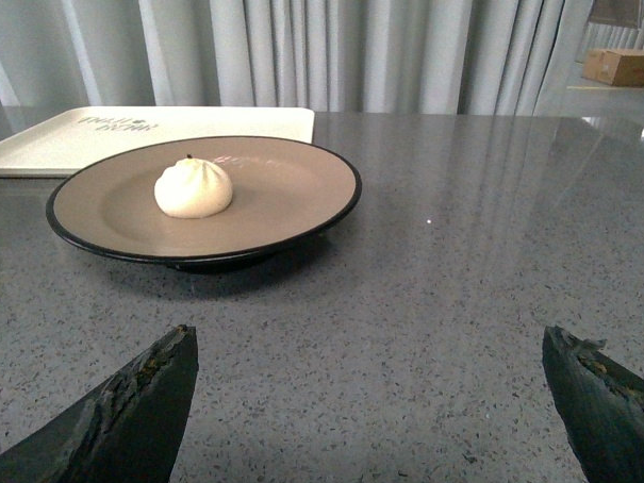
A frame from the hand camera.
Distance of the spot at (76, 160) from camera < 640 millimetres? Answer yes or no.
Yes.
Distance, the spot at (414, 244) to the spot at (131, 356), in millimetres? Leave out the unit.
217
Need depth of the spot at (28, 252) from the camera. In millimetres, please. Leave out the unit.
323
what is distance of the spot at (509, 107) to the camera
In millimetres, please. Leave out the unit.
695
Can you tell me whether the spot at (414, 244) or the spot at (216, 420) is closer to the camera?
spot at (216, 420)
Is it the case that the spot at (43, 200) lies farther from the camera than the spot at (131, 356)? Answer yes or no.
Yes.
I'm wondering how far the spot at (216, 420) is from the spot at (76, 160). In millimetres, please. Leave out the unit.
423
